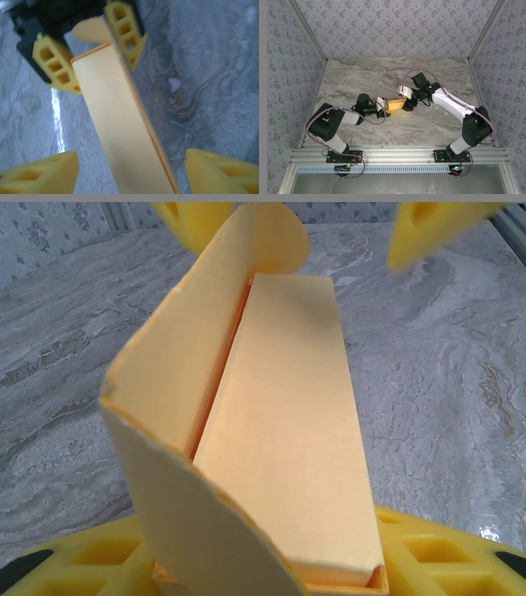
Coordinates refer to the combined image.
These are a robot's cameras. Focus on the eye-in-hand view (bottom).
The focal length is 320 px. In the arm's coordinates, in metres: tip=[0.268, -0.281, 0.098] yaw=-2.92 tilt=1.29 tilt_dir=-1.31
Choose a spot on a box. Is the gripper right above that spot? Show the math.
Box: at (283, 414)
Going straight down, the gripper lands at: (271, 520)
Gap right in the picture: about 0.007 m
Gap up in the picture: about 0.010 m
Picture right, in the arm's axes = (cos(yaw), sin(yaw)) = (cos(-2.92), sin(-2.92)) = (-0.976, -0.220)
Picture up, in the arm's axes = (-sin(yaw), cos(yaw)) = (0.220, -0.976)
Move = gap right * picture right + gap up * picture up = 0.007 * (-0.976, -0.220) + 0.010 * (0.220, -0.976) = (-0.005, -0.011) m
Goal = tip + move = (0.268, -0.281) + (-0.005, -0.011) = (0.263, -0.292) m
Length of the move = sqrt((-0.005)^2 + (-0.011)^2) = 0.012 m
Lined up (within 0.02 m)? 0.012 < 0.02, so yes
